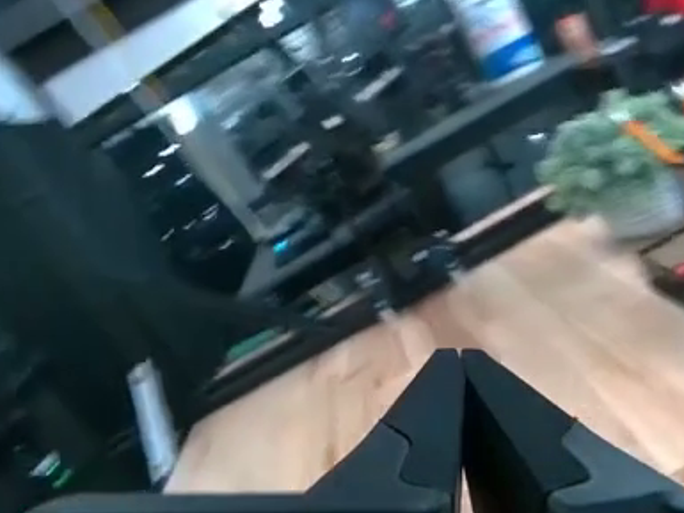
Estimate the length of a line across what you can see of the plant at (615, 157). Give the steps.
Actual span ≈ 10.3 cm
Edges: (576, 118), (651, 194)
Span in pixels = √((651 − 576)² + (194 − 118)²) = 107 px
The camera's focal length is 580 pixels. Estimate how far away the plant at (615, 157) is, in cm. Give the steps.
Distance from the camera = focal length × actual span / span in pixels = 580 × 10.3 / 107 = 55.8 cm
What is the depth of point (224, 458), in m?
0.63
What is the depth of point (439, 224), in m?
1.09
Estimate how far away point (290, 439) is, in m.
0.59
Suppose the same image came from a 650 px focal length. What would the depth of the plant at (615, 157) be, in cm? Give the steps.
Distance from the camera = focal length × actual span / span in pixels = 650 × 10.3 / 107 = 62.6 cm
